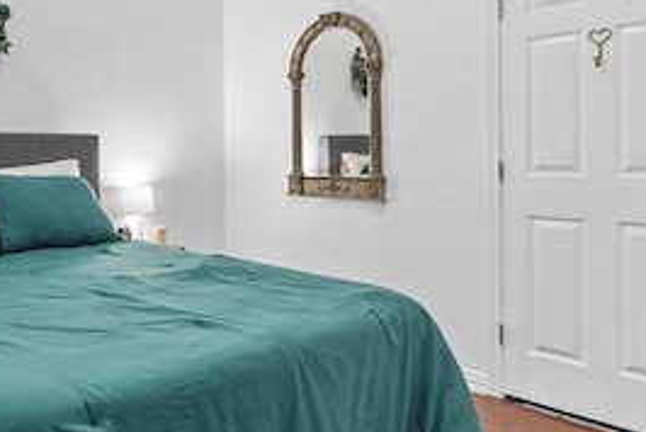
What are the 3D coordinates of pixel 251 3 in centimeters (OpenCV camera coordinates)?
(-46, -133, 427)

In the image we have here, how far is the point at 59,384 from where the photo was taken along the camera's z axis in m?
1.25

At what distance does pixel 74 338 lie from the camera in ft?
5.08

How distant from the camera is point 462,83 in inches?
135

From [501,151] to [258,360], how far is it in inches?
82.5

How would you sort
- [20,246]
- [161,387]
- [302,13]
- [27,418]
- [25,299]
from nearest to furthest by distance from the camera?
[27,418], [161,387], [25,299], [20,246], [302,13]

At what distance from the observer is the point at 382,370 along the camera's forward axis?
1898 millimetres

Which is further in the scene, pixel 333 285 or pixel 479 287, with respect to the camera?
pixel 479 287

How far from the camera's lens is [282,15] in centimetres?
410

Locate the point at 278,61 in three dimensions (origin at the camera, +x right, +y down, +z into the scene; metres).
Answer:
(-0.28, -0.93, 4.16)

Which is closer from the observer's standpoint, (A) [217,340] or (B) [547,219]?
(A) [217,340]

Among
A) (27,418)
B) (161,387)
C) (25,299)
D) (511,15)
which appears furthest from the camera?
(511,15)

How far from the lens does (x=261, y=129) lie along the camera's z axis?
4287 mm

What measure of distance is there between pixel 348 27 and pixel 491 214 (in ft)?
3.98

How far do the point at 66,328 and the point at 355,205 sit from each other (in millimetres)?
2376

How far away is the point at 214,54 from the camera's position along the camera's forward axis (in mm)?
4388

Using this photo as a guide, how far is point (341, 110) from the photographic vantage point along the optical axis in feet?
12.6

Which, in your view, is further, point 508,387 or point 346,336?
point 508,387

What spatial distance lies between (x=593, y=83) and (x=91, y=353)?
94.4 inches

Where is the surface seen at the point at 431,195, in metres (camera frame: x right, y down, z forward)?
(0.48, -0.11, 3.57)

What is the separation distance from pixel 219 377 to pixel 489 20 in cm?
240

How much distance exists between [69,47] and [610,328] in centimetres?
282

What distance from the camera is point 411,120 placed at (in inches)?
142
